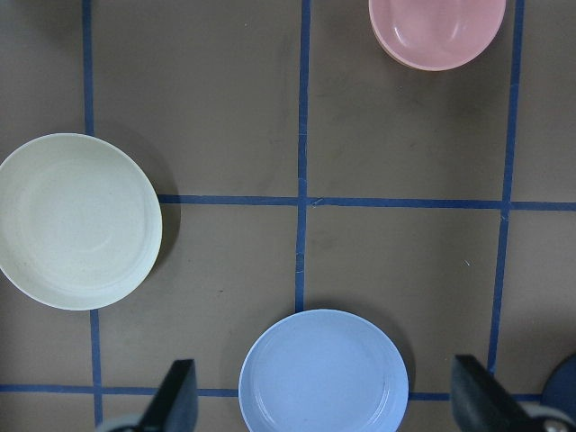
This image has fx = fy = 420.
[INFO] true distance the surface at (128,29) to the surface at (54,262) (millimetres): 281
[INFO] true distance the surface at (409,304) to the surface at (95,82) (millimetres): 447
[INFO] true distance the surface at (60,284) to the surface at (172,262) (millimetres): 132
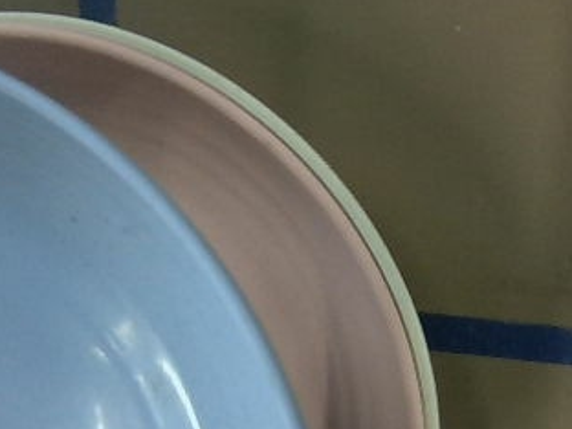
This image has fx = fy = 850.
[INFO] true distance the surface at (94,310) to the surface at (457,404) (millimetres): 103
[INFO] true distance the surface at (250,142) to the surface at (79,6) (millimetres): 64
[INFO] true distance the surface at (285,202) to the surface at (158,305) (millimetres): 53
